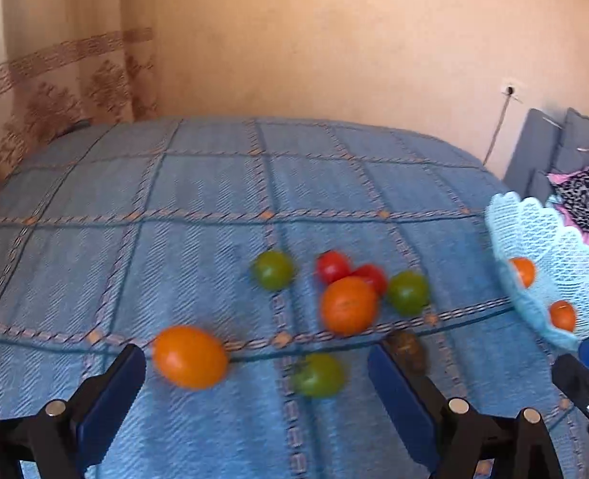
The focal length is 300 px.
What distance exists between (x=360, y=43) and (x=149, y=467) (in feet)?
3.882

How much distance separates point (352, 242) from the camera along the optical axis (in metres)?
0.267

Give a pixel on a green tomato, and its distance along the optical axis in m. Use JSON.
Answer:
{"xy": [317, 373], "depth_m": 0.149}

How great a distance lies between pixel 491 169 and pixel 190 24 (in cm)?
151.5

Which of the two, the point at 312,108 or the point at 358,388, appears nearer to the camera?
the point at 358,388

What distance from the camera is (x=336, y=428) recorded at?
0.477 ft

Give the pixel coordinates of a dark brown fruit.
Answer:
(405, 348)

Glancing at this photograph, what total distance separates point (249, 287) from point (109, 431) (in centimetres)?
15.5

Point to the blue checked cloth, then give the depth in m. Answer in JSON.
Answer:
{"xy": [212, 195], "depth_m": 0.285}

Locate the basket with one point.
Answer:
(566,238)

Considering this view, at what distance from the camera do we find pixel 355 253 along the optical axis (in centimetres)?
25.7

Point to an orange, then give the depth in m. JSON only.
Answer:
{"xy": [190, 356], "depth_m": 0.139}

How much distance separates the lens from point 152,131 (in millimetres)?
393

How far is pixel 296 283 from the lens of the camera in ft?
0.733

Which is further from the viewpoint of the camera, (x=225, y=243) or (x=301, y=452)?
(x=225, y=243)

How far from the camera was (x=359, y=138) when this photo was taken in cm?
46.2

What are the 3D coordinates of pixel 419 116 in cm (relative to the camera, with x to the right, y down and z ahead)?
(53.4, -52.0, 108.7)

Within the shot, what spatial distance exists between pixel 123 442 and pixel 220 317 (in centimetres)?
10.5

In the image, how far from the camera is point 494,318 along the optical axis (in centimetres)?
22.0

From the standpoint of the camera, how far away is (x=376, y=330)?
20.1 centimetres

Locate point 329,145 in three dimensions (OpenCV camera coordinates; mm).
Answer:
(54, -140, 421)

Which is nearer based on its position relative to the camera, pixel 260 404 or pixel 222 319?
pixel 260 404
